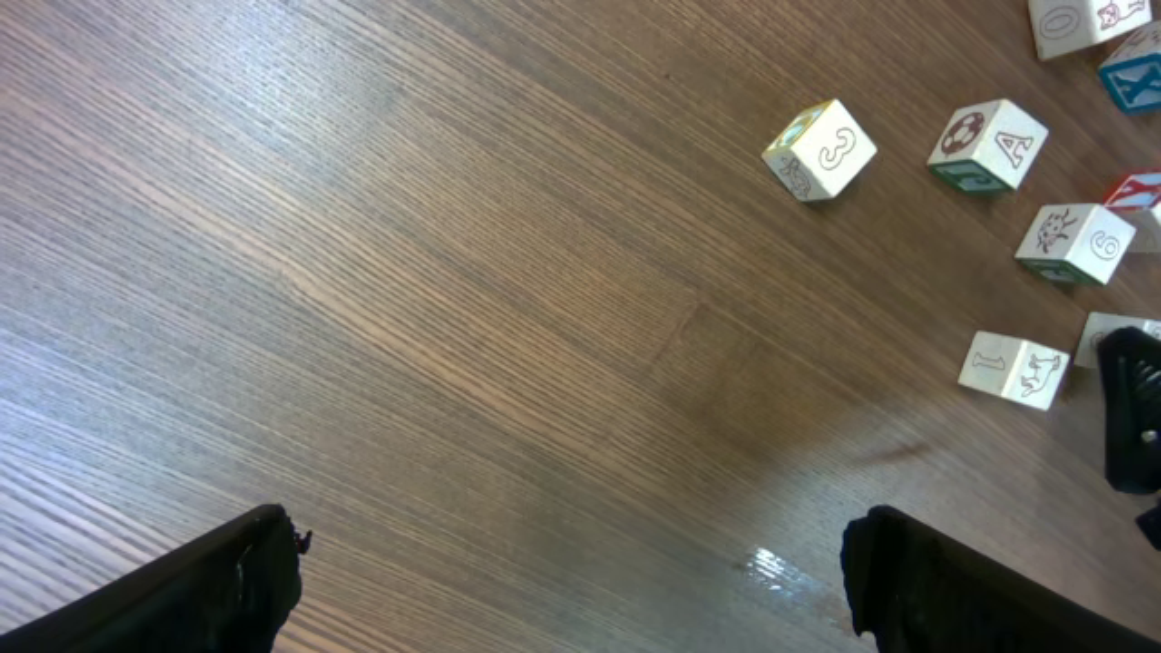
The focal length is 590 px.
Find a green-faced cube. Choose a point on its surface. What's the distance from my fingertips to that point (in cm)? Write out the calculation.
Where the fingertips would meet: at (577, 536), depth ~ 9.5 cm
Green-faced cube: at (993, 136), depth ~ 26.6 cm
Forward = object depth - fingertip depth = 26.6 - 9.5 = 17.1 cm
Right of the fingertips ~ 18.8 cm
Down from the fingertips ~ -12.1 cm
Total distance = sqrt(forward**2 + right**2 + down**2) = sqrt(17.1**2 + 18.8**2 + (-12.1)**2) = 28.1 cm
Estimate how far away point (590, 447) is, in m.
0.287
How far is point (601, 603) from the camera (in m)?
0.301
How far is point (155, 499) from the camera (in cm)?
25.7
